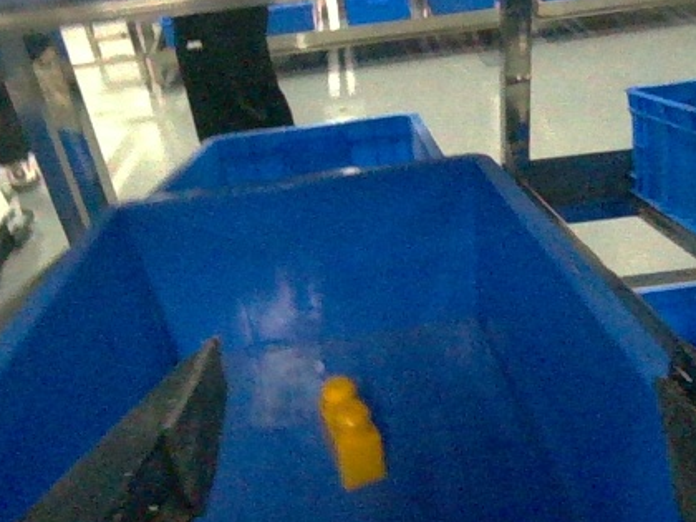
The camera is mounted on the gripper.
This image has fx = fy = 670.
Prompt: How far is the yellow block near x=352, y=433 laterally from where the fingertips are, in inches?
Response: left by 1.0 in

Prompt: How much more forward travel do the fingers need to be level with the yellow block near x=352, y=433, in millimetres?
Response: approximately 252 mm

